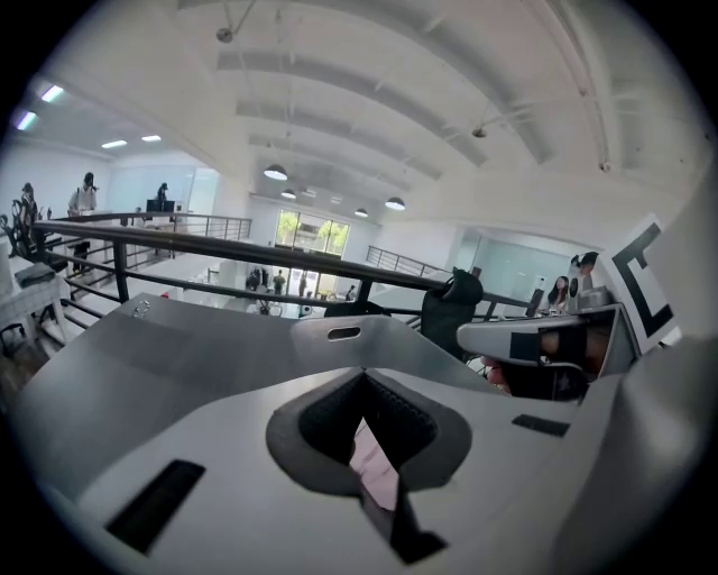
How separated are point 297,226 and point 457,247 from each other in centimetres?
552.3

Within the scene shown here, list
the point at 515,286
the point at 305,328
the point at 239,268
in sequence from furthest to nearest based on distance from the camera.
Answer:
1. the point at 239,268
2. the point at 515,286
3. the point at 305,328

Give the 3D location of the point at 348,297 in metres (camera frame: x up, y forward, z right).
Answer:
(-0.528, 6.914, -0.551)

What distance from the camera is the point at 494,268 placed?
406.9cm

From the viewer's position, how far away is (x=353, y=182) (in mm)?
5382

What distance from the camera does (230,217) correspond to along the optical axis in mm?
4319

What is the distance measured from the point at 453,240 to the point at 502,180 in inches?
71.62

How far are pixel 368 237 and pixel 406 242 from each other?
191.9cm

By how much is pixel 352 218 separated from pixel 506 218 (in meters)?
5.256

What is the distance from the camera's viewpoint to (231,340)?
455 millimetres

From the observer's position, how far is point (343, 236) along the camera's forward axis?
6667 millimetres

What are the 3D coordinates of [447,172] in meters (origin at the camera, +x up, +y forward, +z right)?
(3.069, 3.838, 2.337)

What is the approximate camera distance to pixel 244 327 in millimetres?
541

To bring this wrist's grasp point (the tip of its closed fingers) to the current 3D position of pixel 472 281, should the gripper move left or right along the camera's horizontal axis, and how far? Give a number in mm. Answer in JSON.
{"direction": "right", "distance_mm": 581}

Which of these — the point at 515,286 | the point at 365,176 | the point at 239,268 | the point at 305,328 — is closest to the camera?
the point at 305,328

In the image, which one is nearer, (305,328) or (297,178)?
(305,328)

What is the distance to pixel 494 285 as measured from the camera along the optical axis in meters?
4.031

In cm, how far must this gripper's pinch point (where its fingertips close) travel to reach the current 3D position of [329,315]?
59.7

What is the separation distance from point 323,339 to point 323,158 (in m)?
5.383

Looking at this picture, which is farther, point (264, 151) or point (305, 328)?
point (264, 151)

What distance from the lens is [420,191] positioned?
4963 mm

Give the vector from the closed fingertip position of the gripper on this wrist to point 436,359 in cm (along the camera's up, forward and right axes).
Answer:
(-8.8, 17.5, 13.3)

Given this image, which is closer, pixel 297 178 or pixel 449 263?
pixel 449 263

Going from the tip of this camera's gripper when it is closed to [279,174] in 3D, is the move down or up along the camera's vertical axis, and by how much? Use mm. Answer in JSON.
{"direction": "up", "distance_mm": 2371}

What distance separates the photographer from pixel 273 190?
17.298ft

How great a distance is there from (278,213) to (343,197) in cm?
257.4

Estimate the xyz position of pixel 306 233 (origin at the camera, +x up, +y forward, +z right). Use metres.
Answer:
(2.002, 6.256, -2.139)
